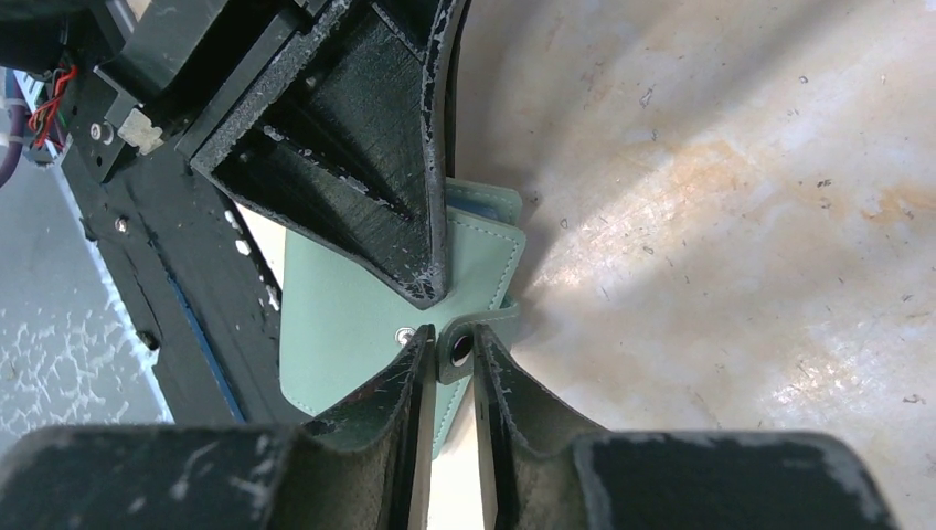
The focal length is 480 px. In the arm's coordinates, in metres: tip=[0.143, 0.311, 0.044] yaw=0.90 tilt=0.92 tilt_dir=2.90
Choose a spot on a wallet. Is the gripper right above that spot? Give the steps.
Wallet: pixel (349, 319)
Spot straight below the gripper: (455, 334)
Error right in the picture ≈ -0.048 m
Error up in the picture ≈ -0.001 m
Picture right, in the arm's axes = (cos(yaw), sin(yaw)) = (cos(0.90), sin(0.90)) = (0.622, 0.783)
Picture up, in the arm's axes = (-sin(yaw), cos(yaw)) = (-0.783, 0.622)
Move = error right × picture right + error up × picture up = -0.048 × (0.622, 0.783) + (-0.001) × (-0.783, 0.622) = (-0.029, -0.038) m
Target = tip + move = (0.143, 0.311) + (-0.029, -0.038) = (0.114, 0.273) m
Length of the move = √((-0.029)² + (-0.038)²) = 0.048 m
Lined up (within 0.02 m)? 0.048 ≥ 0.02, so no
